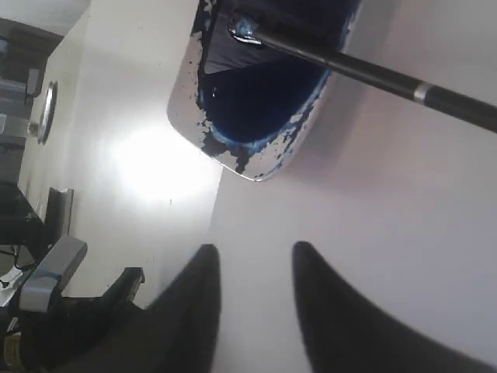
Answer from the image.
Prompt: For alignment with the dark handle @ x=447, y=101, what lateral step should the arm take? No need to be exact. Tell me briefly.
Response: About 81 mm to the right, I think.

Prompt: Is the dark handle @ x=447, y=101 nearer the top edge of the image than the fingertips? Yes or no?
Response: Yes.

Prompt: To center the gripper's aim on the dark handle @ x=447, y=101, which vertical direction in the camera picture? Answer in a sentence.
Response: Move the hand up.

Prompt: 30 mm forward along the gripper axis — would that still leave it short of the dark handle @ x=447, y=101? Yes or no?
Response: yes

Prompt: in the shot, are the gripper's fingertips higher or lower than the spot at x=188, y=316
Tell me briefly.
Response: In the shot, the gripper's fingertips appear higher than the spot at x=188, y=316.

